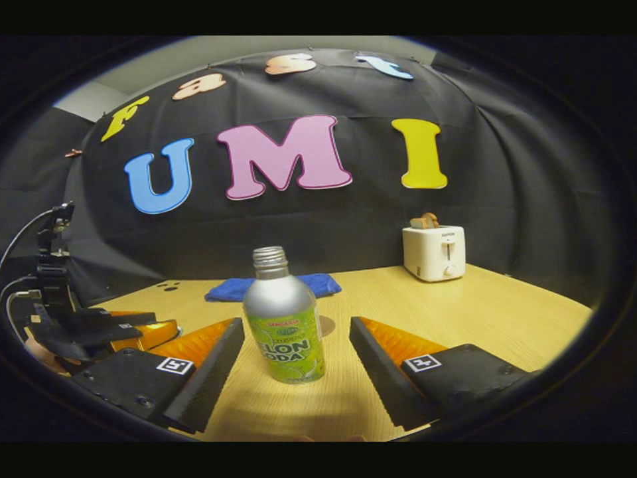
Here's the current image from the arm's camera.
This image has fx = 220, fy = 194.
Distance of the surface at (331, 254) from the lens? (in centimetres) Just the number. 66.5
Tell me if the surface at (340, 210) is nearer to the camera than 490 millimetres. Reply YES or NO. NO
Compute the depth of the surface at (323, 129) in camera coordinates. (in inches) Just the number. 22.3
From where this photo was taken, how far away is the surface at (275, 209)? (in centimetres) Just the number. 61.4
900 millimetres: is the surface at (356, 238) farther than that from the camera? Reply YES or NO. NO
